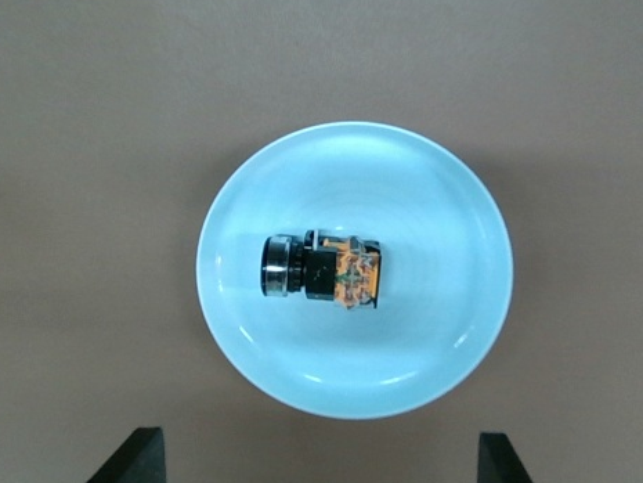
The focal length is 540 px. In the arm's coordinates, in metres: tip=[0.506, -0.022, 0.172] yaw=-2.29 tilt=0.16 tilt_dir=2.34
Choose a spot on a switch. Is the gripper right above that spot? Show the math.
Switch: at (320, 269)
Going straight down, the gripper lands at: (343, 285)
Gap right in the image ≈ -0.013 m
Gap up in the image ≈ 0.010 m
Image right, in the arm's axes = (cos(yaw), sin(yaw)) = (cos(-2.29), sin(-2.29)) = (-0.659, -0.752)
Image up, in the arm's axes = (-sin(yaw), cos(yaw)) = (0.752, -0.659)
Move = gap right · image right + gap up · image up = -0.013 · (-0.659, -0.752) + 0.010 · (0.752, -0.659) = (0.016, 0.003) m
New position = tip + move = (0.506, -0.022) + (0.016, 0.003) = (0.522, -0.019) m
Length of the move = √(0.016² + 0.003²) = 0.016 m
Lined up (within 0.02 m)? 0.016 < 0.02, so yes
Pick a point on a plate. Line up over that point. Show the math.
Plate: at (441, 332)
Going straight down, the gripper lands at: (343, 285)
Gap right in the image ≈ 0.060 m
Gap up in the image ≈ -0.039 m
Image right, in the arm's axes = (cos(yaw), sin(yaw)) = (cos(-2.29), sin(-2.29)) = (-0.659, -0.752)
Image up, in the arm's axes = (-sin(yaw), cos(yaw)) = (0.752, -0.659)
Move = gap right · image right + gap up · image up = 0.060 · (-0.659, -0.752) + (-0.039) · (0.752, -0.659) = (-0.069, -0.019) m
New position = tip + move = (0.506, -0.022) + (-0.069, -0.019) = (0.437, -0.041) m
Length of the move = √((-0.069)² + (-0.019)²) = 0.072 m
Lined up before moving (within 0.02 m)? 0.072 ≥ 0.02, so no
